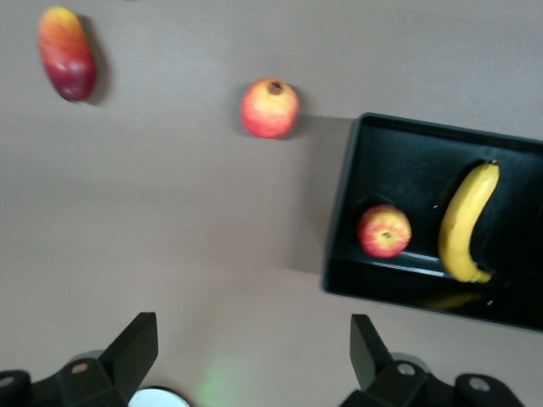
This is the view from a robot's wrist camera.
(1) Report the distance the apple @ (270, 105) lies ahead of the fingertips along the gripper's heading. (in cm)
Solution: Roughly 26.4 centimeters
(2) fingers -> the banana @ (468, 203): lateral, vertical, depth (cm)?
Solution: 28.3 centimeters right; 4.2 centimeters up; 30.0 centimeters forward
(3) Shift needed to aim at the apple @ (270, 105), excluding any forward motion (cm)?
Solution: 0.5 centimeters right; 16.7 centimeters up
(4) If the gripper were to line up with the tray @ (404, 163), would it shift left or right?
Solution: Right
